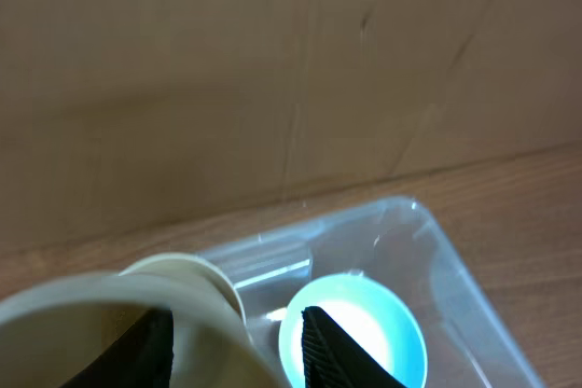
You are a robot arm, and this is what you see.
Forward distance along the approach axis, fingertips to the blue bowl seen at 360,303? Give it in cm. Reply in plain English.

Something like 17.1cm.

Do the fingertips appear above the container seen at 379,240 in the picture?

No.

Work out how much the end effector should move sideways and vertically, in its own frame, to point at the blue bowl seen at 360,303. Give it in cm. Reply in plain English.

Go 11.0cm right and 15.6cm down.

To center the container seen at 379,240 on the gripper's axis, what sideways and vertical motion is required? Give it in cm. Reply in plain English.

The gripper should go 11.6cm right and 8.9cm down.

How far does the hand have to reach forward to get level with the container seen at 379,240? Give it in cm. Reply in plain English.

17.3cm more.

